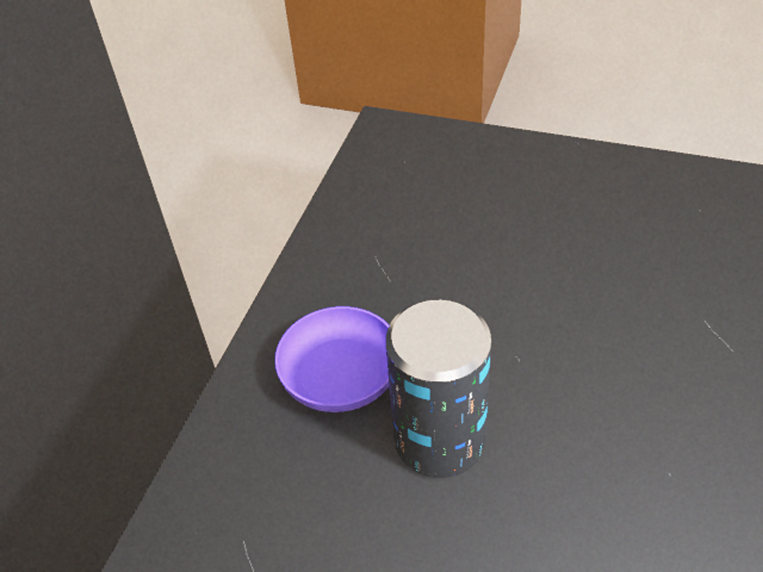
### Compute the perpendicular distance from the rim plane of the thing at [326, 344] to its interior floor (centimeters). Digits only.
2.1

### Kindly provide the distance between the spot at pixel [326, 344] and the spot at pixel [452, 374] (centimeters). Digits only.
18.9

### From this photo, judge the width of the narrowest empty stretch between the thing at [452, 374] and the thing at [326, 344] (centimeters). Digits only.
1.6

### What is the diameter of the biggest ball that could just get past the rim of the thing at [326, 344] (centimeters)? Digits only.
9.1

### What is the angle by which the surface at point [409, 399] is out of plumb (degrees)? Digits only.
0

